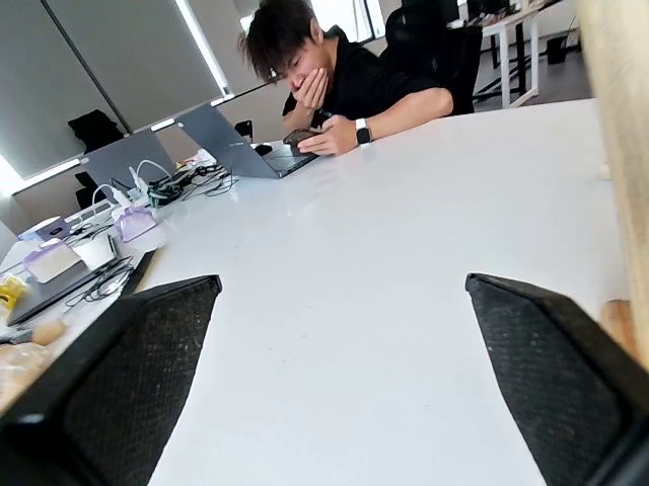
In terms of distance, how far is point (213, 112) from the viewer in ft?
2.479

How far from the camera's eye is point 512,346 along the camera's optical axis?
0.075 meters

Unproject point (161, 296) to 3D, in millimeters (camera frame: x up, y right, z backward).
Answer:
(-8, -40, -72)

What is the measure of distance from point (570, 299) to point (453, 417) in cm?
16.8

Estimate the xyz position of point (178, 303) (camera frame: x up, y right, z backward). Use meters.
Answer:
(-0.010, -0.039, -0.078)

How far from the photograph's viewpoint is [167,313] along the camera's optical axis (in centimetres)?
7.3

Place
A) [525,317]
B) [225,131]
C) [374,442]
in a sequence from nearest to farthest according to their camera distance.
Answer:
[525,317] → [374,442] → [225,131]

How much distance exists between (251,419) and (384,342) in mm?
129

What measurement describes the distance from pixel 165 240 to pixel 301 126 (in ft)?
1.847

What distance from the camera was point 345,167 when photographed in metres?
0.731

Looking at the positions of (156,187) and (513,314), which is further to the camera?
(156,187)

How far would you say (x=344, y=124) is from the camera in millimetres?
776

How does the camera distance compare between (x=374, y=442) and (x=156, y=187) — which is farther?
(x=156, y=187)

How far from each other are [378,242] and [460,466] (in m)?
0.270

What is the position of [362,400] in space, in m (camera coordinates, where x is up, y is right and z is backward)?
(-0.106, 0.022, -0.237)

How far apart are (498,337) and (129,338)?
3.41 inches

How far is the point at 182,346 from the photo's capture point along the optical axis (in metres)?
0.078

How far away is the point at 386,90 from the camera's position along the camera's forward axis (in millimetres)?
808

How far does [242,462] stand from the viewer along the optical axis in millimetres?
230

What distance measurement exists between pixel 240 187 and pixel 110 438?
2.980 ft

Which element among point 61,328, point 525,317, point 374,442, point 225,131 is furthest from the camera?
point 225,131

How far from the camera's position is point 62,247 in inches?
29.04

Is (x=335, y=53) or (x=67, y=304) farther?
(x=335, y=53)
